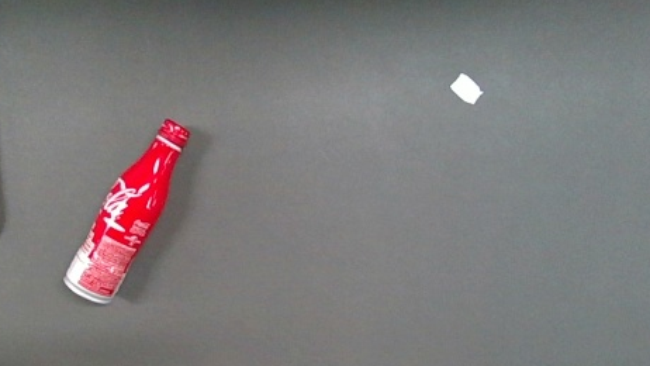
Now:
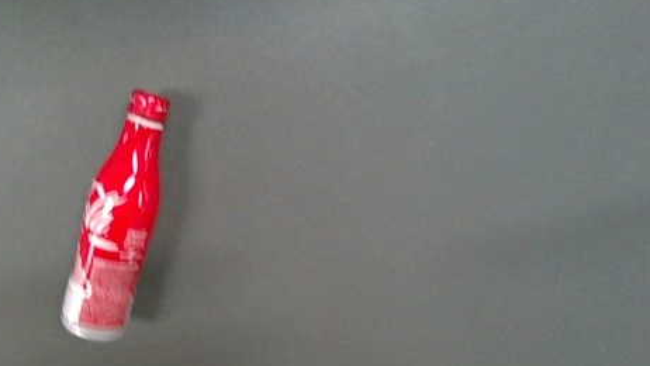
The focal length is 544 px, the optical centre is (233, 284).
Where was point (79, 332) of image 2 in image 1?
[75, 290]
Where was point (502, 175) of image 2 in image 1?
[427, 247]
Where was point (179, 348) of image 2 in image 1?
[150, 329]
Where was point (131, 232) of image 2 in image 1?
[138, 223]
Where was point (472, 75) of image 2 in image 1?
[415, 167]
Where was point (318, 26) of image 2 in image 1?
[310, 107]
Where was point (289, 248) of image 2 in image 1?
[255, 267]
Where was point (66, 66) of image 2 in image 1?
[120, 92]
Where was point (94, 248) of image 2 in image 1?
[107, 227]
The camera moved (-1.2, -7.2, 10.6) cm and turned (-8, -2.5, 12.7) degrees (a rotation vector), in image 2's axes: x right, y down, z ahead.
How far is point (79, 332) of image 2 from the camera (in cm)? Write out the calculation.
Match in image 1: (75, 290)
Lens distortion: small
Without the rotation = (75, 290) rotated by (8, 2.5, -12.7) degrees = (96, 247)
Parallax in y = 247 - 332 = -85 px
Pixels from centre = 247 - 284 = -37 px
Depth = (focal length * move down - pixels from centre * move ahead) / parallax = (544 * (-7.2) - (-37) * 10.6) / (-85) = (-3916.8 - (-392.2)) / (-85) = -3524.6 / (-85) = 41.5 cm
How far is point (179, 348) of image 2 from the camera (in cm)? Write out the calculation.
Match in image 1: (150, 329)
Lens distortion: small
Without the rotation = (150, 329) rotated by (8, 2.5, -12.7) degrees = (178, 268)
Parallax in y = 268 - 348 = -80 px
Pixels from centre = 268 - 284 = -16 px
Depth = (focal length * move down - pixels from centre * move ahead) / parallax = (544 * (-7.2) - (-16) * 10.6) / (-80) = (-3916.8 - (-169.6)) / (-80) = -3747.2 / (-80) = 46.8 cm
